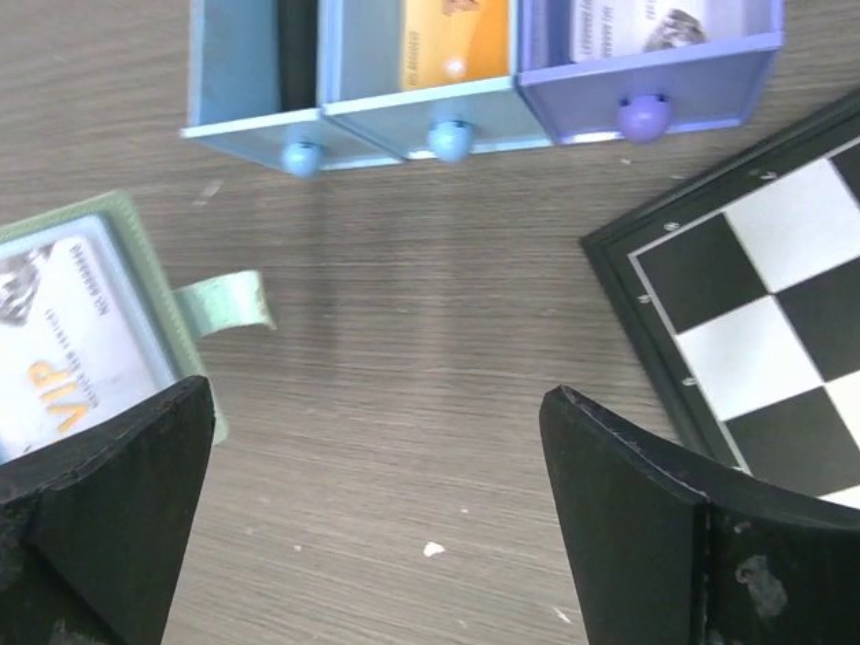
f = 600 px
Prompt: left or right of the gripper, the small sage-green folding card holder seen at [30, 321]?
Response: left

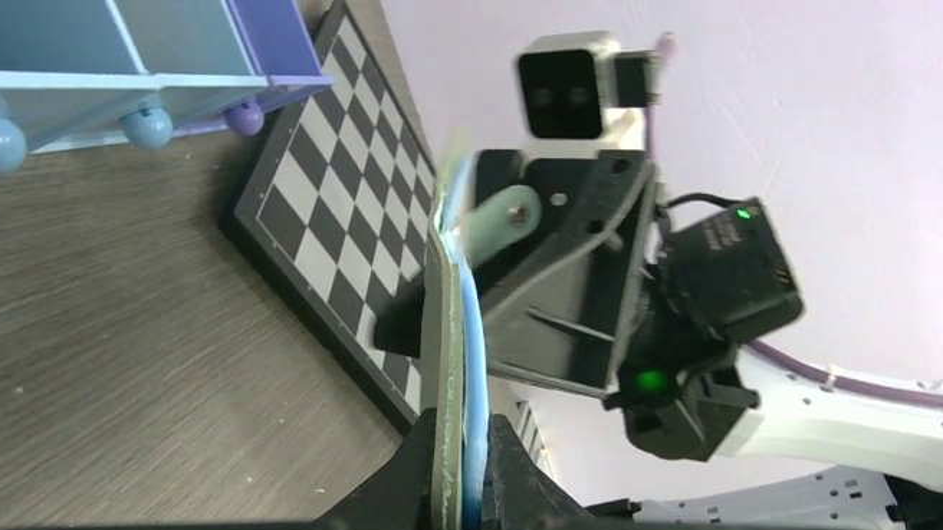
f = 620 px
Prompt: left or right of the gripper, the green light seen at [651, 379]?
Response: right

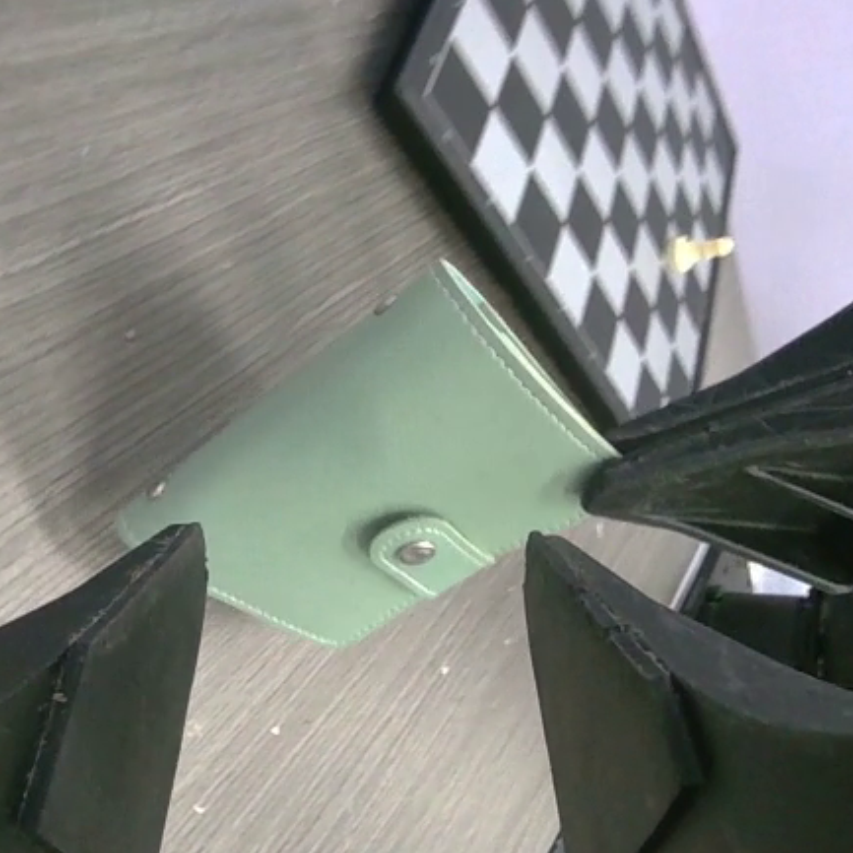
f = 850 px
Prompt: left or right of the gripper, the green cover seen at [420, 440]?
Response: right

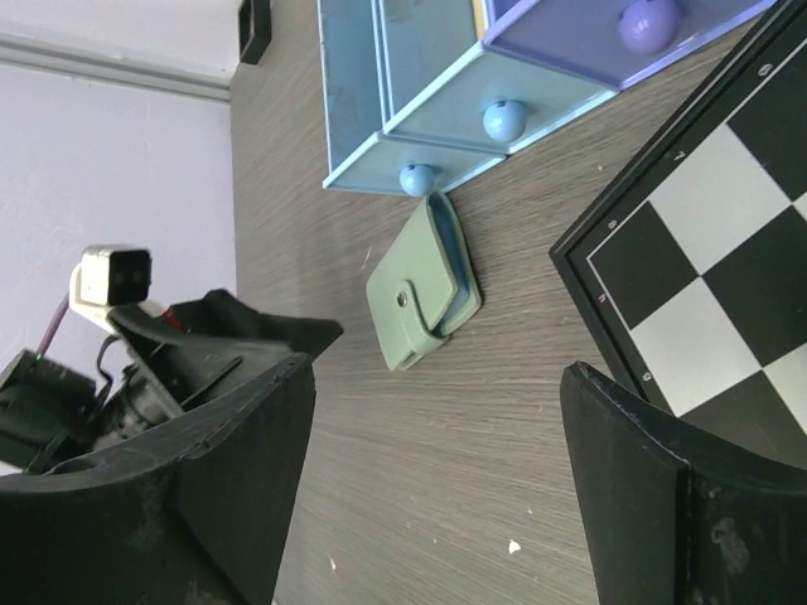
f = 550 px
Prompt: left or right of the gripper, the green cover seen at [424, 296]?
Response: left

